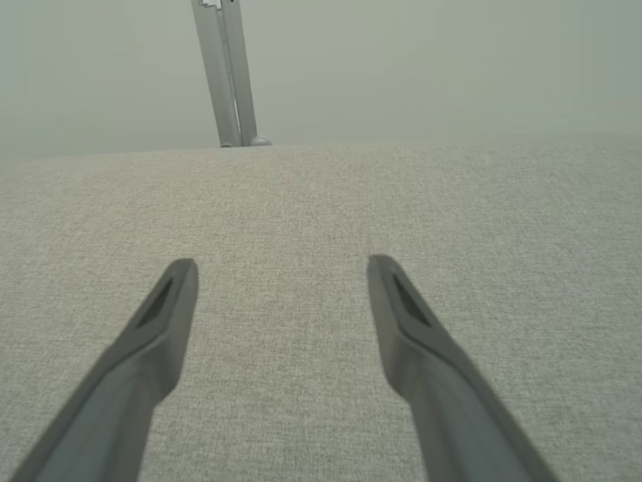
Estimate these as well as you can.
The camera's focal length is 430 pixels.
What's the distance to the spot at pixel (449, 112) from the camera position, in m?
0.755 meters
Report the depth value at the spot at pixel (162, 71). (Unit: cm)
71.6 centimeters
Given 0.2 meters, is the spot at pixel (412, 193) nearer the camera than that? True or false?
false
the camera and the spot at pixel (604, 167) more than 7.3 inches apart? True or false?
true
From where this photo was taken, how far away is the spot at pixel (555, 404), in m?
0.202 meters
